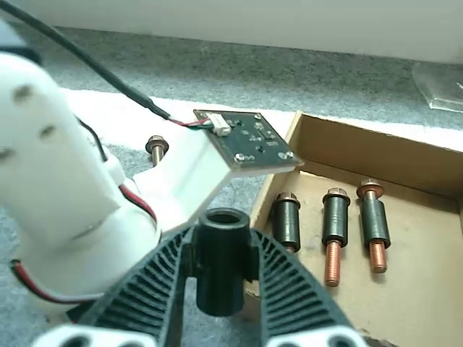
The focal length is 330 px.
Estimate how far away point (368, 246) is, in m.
0.233
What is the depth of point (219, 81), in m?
0.379
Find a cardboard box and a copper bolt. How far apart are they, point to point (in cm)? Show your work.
Cardboard box: pixel (409, 305), depth ≈ 21.0 cm
Copper bolt: pixel (333, 246), depth ≈ 22.4 cm
Offset across the image ≈ 5.6 cm
Depth offset = 22.4 − 21.0 = 1.4 cm
Total distance = √(offset across the image² + depth offset²) = √(5.6² + 1.4²) = 5.8 cm
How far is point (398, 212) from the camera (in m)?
0.258
